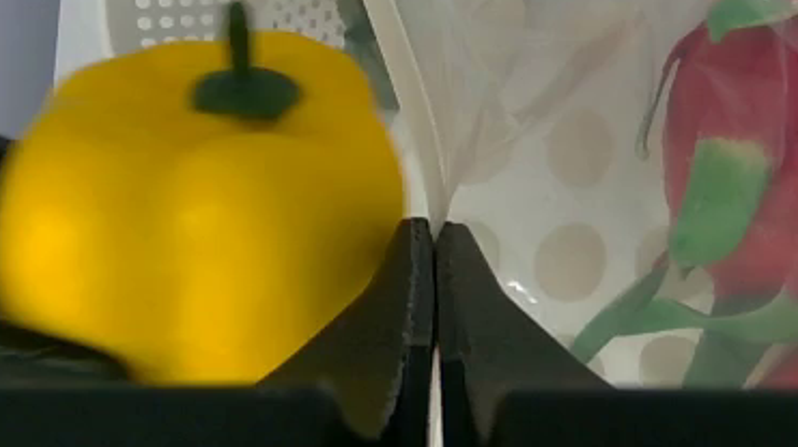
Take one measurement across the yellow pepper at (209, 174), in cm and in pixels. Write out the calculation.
Actual size ≈ 6.6 cm
Opposite edges: (123, 359), (276, 32)
Size in pixels = √((276 - 123)² + (359 - 32)²) = 361 px
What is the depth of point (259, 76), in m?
0.151
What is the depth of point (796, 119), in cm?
25.6
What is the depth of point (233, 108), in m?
0.144
